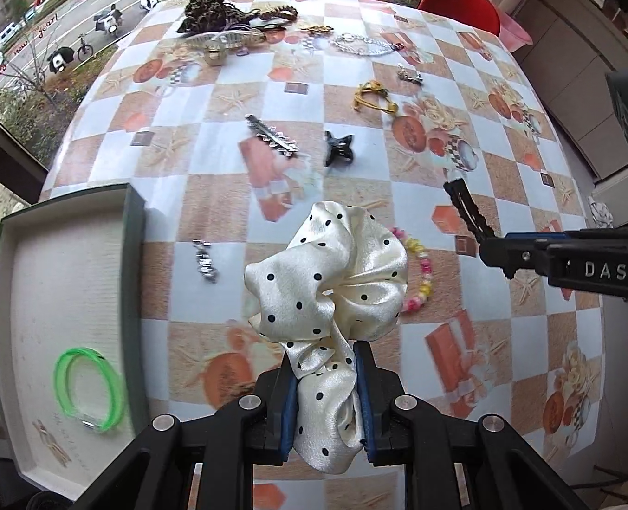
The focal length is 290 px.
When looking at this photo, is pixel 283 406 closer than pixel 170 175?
Yes

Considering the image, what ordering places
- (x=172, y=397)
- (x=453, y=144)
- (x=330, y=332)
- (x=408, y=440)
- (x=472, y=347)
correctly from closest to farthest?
(x=408, y=440) < (x=330, y=332) < (x=172, y=397) < (x=472, y=347) < (x=453, y=144)

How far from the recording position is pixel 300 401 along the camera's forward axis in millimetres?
84

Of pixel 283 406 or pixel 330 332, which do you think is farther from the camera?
pixel 330 332

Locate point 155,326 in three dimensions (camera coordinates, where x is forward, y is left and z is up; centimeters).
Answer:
(20.6, 13.2, -5.7)

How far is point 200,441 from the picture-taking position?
62mm

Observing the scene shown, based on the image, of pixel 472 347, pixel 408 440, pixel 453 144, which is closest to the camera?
pixel 408 440

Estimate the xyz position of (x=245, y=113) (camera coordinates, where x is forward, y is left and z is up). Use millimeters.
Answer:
(271, 74, 150)

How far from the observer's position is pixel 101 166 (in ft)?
0.779

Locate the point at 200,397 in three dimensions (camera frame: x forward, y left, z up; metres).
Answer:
(0.195, 0.092, -0.111)

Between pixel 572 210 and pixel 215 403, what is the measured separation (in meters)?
0.490

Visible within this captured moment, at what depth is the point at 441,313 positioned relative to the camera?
9.10 inches

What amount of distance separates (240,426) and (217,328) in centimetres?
15.9

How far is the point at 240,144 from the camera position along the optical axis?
10.23 inches

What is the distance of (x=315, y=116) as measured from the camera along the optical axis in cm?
27.8

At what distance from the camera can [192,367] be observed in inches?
7.92

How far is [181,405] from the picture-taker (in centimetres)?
19.1

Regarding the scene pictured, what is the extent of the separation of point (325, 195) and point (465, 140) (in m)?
0.196

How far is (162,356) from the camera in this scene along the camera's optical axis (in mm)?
200

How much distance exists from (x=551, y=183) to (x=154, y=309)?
1.627 ft

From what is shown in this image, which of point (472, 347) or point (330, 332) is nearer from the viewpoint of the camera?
point (330, 332)

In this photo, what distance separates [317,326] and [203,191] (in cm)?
19.9
